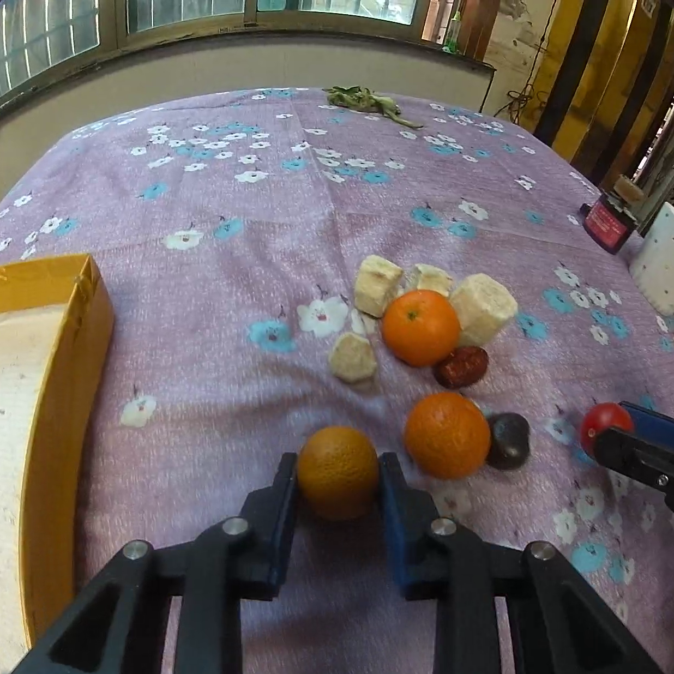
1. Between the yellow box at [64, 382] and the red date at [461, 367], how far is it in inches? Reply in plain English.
About 6.8 inches apart.
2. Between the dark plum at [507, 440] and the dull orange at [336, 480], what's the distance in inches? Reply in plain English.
3.1 inches or so.
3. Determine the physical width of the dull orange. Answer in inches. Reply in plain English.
Approximately 1.0 inches.
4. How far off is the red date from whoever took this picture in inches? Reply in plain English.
Depth: 5.8 inches.
